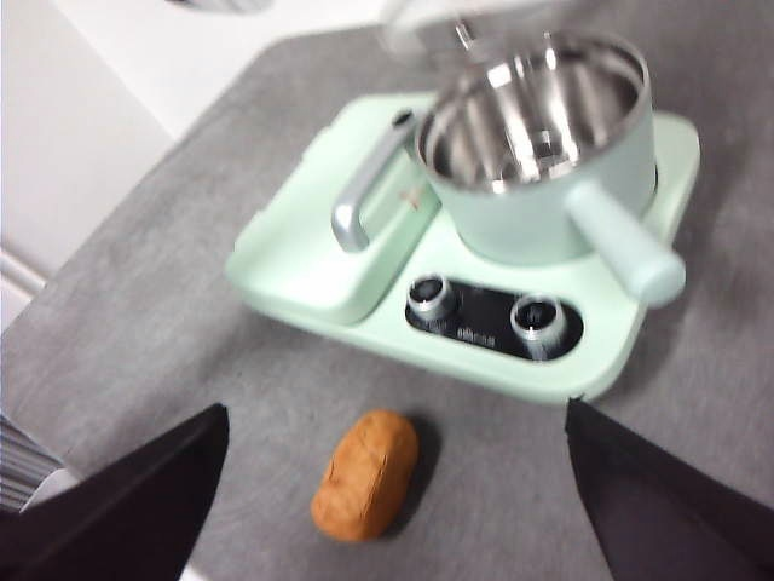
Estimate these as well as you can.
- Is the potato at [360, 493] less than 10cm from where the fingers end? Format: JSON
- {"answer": false}
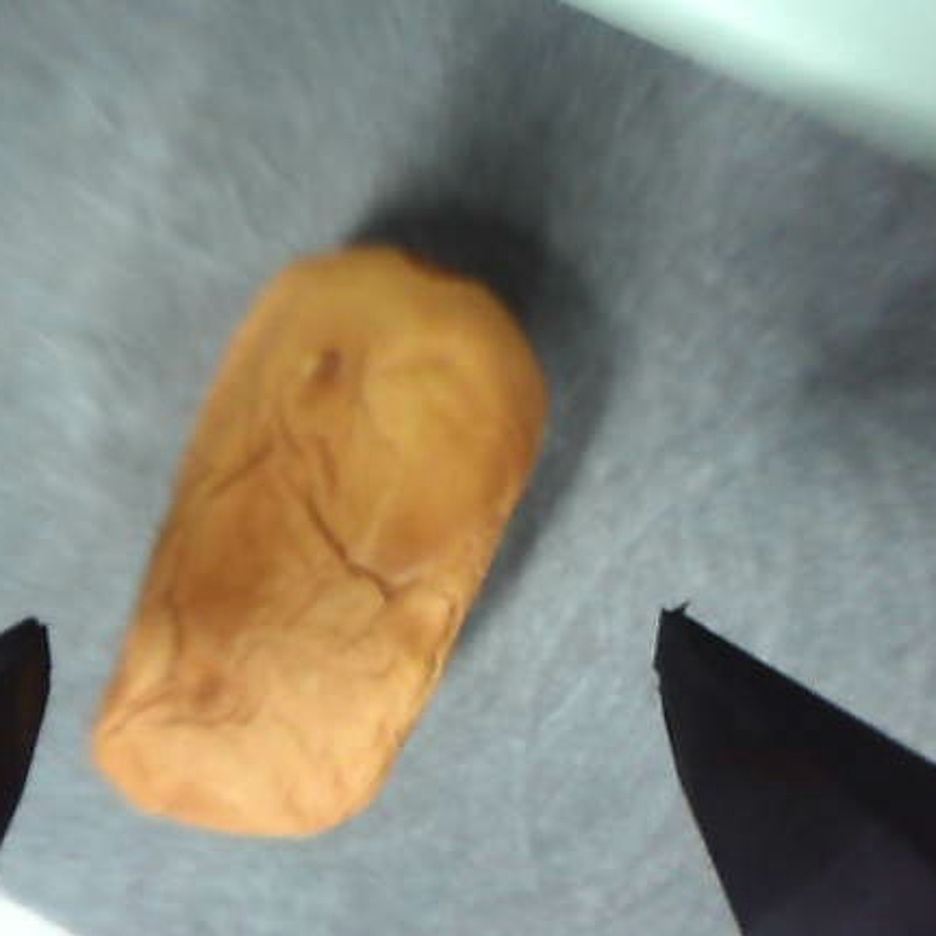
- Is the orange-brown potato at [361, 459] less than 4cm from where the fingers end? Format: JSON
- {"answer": true}
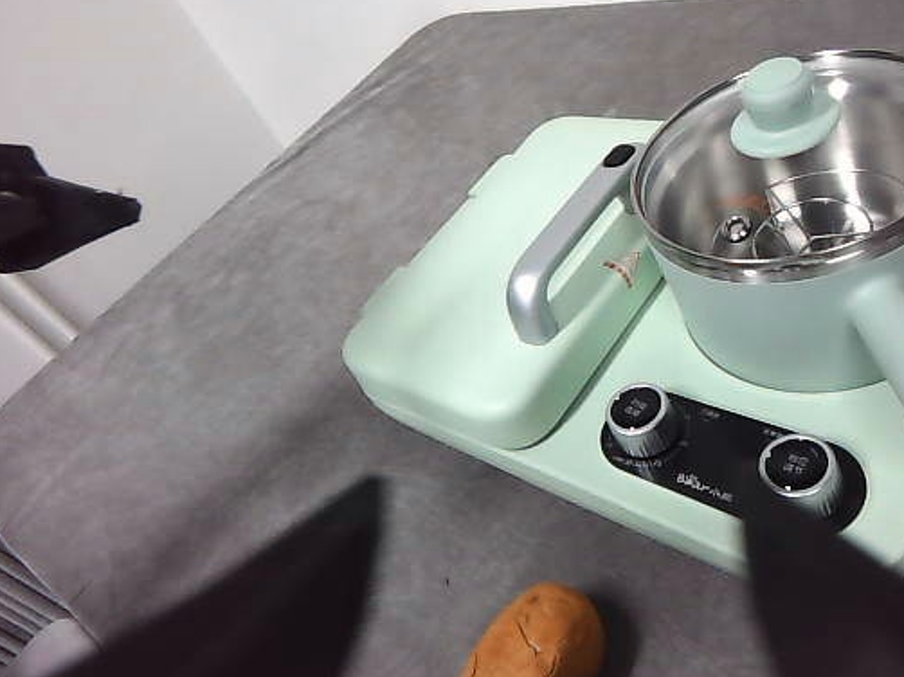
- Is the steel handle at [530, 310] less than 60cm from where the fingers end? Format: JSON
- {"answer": true}
